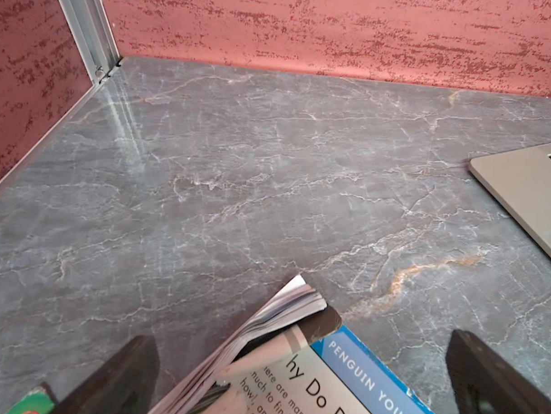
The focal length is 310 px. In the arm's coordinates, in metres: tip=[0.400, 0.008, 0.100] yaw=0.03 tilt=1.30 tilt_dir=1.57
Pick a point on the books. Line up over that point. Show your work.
Books: at (341, 404)
Where the gripper would land: (288, 413)
Gap right in the image ~ 0.026 m
Gap up in the image ~ 0.004 m
Image right, in the arm's axes = (cos(yaw), sin(yaw)) = (cos(0.03), sin(0.03)) = (1.000, 0.030)
Image up, in the arm's axes = (-sin(yaw), cos(yaw)) = (-0.030, 1.000)
Move = gap right * image right + gap up * image up = 0.026 * (1.000, 0.030) + 0.004 * (-0.030, 1.000) = (0.026, 0.005) m
New position = tip + move = (0.400, 0.008) + (0.026, 0.005) = (0.426, 0.013) m
Length of the move = sqrt(0.026**2 + 0.005**2) = 0.026 m
Lined up before moving (within 0.02 m)? 0.026 >= 0.02, so no
